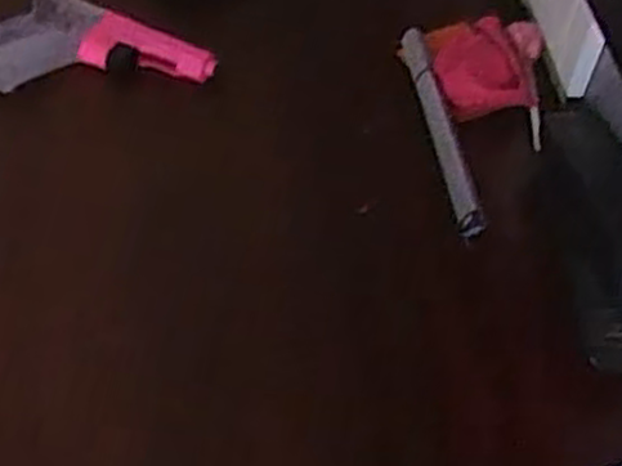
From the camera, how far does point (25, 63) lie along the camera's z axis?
22.19 inches

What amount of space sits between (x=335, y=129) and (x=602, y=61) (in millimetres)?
152

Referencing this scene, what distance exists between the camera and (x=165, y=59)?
56.8 centimetres

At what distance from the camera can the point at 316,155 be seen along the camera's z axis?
21.31 inches

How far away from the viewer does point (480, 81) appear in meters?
0.475

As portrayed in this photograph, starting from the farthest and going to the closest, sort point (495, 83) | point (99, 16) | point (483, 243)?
point (99, 16), point (483, 243), point (495, 83)

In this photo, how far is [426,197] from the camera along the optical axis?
51.1cm

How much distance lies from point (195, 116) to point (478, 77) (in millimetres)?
173

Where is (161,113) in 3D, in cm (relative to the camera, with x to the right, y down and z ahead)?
(-8.5, -6.8, 56.4)

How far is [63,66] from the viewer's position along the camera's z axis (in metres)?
0.569

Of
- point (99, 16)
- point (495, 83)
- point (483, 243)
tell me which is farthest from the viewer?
point (99, 16)

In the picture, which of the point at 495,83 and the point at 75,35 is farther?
the point at 75,35

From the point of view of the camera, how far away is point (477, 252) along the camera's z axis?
1.732 ft

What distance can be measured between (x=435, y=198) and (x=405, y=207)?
0.017 m

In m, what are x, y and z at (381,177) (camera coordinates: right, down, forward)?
(0.038, -0.030, 0.519)

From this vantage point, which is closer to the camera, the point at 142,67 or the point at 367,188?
the point at 367,188

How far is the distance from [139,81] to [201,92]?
0.117ft

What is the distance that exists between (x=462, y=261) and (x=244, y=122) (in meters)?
0.150

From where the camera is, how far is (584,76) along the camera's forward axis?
0.476 metres

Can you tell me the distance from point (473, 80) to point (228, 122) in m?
0.156

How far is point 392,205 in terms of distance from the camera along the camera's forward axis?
0.517m

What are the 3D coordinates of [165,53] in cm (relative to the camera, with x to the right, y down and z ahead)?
(-8.3, -10.3, 56.5)

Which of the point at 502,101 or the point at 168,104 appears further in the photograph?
the point at 168,104
